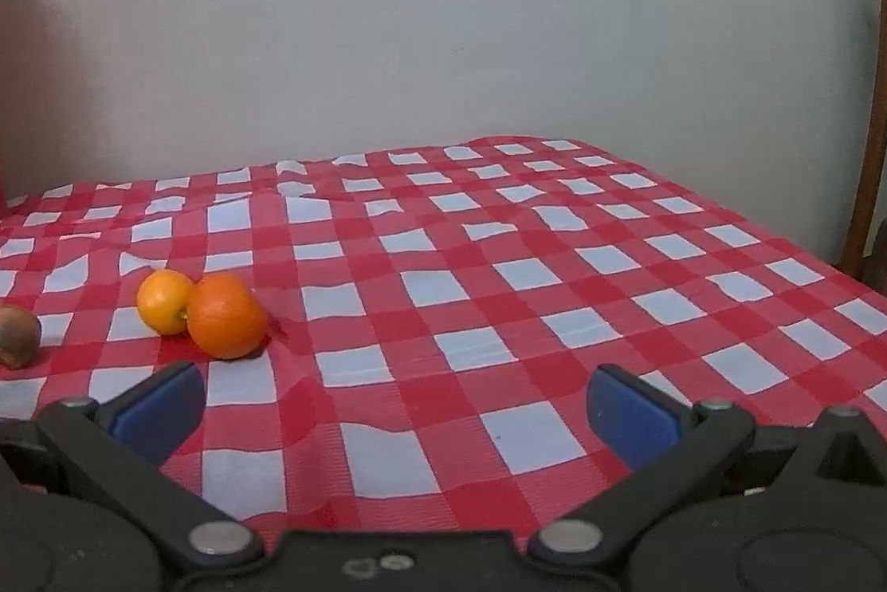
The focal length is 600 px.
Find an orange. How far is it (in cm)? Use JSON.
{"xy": [224, 313], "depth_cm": 24.5}
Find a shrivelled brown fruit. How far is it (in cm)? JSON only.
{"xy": [12, 339], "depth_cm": 23.2}
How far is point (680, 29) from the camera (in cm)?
62.0
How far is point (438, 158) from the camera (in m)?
0.547
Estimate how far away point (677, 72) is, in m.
0.638
